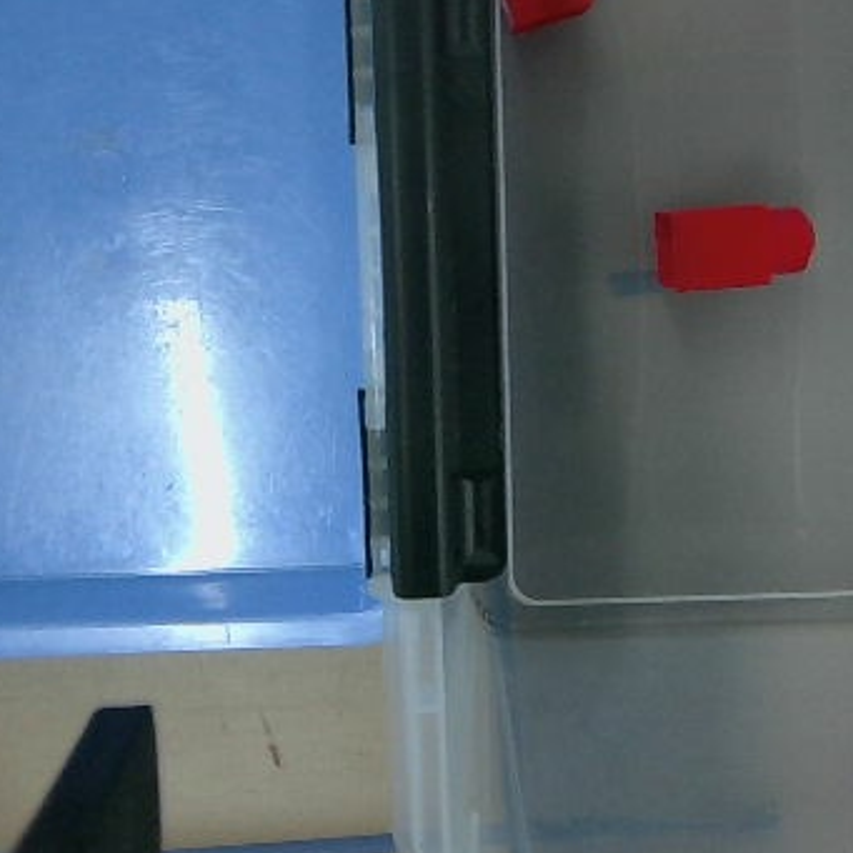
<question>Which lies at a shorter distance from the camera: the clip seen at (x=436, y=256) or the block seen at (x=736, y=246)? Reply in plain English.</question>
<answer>In this photo, of the clip seen at (x=436, y=256) and the block seen at (x=736, y=246), the one closer to the camera is the clip.</answer>
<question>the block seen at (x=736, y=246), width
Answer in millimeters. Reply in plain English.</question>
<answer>In reality, the block seen at (x=736, y=246) is 32 mm wide.</answer>
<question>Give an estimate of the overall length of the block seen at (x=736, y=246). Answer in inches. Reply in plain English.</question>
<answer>The actual length of the block seen at (x=736, y=246) is close to 2.4 in.</answer>
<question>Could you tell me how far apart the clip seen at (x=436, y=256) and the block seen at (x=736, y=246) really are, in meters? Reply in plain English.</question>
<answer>Taking depth into account, the clip seen at (x=436, y=256) and the block seen at (x=736, y=246) are 0.180 m apart.</answer>
